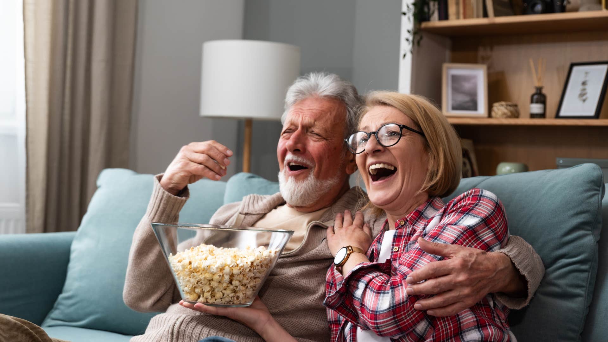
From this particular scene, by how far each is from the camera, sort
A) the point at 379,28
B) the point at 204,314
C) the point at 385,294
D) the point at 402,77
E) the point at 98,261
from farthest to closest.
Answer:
1. the point at 379,28
2. the point at 402,77
3. the point at 98,261
4. the point at 204,314
5. the point at 385,294

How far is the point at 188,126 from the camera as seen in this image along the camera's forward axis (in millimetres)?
3420

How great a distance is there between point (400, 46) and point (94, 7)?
5.14ft

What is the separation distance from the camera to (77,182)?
108 inches

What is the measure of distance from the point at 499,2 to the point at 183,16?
1.79 m

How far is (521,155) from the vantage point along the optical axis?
273cm

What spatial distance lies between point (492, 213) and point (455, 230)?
81 millimetres

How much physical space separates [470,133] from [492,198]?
6.01 feet

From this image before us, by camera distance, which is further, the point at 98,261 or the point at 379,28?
the point at 379,28

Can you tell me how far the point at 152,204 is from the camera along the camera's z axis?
1.45 metres

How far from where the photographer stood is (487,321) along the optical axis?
1035 millimetres

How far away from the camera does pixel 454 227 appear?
3.46 feet

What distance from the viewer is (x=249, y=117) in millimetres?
2768

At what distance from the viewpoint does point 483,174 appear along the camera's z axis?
2.80 m

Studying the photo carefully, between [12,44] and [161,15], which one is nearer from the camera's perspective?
[12,44]

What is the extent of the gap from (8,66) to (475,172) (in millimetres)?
2195

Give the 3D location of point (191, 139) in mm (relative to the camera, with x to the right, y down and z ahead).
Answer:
(-679, -193, 3443)

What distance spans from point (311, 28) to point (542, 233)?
2.47 metres

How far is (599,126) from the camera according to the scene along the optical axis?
2.55 metres

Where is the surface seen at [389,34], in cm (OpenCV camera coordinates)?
(47, -75, 314)

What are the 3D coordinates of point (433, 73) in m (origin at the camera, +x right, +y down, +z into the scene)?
(0.62, -0.47, 2.73)

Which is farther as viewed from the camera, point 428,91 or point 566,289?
point 428,91

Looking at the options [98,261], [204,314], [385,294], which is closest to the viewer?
[385,294]
